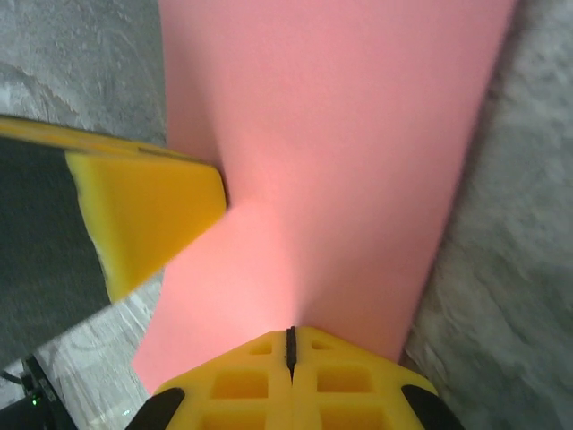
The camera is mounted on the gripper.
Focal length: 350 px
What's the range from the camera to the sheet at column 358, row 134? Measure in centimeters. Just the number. 7.0
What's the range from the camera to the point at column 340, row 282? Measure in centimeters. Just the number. 8.1
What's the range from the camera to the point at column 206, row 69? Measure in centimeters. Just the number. 9.7
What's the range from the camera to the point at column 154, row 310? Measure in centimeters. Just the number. 15.7
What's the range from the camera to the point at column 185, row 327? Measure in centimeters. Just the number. 13.9
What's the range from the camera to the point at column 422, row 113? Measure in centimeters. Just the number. 6.1
